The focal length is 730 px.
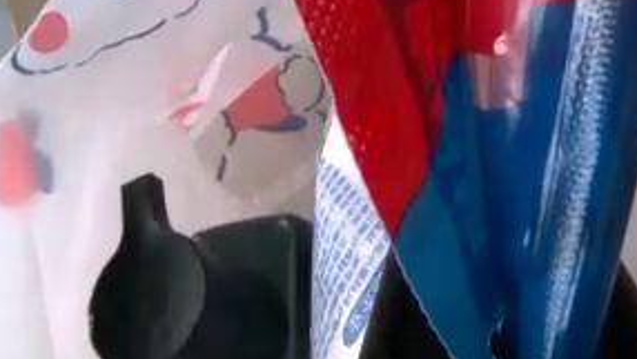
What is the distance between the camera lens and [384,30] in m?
0.058

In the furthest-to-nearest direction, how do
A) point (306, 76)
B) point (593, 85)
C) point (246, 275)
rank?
point (306, 76)
point (246, 275)
point (593, 85)

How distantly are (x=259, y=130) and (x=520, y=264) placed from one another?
0.261m

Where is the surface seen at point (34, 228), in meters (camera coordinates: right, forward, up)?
(-0.080, 0.219, -0.014)

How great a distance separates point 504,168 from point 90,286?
0.637 feet

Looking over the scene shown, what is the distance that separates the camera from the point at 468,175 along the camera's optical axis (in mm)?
61

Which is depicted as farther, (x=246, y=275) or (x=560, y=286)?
(x=246, y=275)

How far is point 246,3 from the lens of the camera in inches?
9.40

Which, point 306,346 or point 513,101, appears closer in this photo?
point 513,101

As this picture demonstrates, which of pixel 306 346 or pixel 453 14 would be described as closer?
pixel 453 14

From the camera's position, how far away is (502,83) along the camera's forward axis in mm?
59

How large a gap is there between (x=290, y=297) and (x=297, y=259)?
1.0 centimetres

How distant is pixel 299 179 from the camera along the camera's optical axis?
307 mm

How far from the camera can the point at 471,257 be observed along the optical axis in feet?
0.199

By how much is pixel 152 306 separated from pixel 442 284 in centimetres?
10.2

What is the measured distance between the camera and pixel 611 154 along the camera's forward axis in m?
0.053

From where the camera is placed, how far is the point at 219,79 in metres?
0.261

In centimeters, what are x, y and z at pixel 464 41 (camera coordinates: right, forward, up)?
(1.3, 6.1, 1.2)

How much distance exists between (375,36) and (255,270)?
127 mm

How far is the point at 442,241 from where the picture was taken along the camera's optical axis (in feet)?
0.197

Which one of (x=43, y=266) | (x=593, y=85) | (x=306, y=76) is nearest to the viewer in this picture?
(x=593, y=85)

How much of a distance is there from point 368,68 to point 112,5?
0.519ft

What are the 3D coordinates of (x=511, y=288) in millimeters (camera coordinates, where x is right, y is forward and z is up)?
(17, 61, -9)
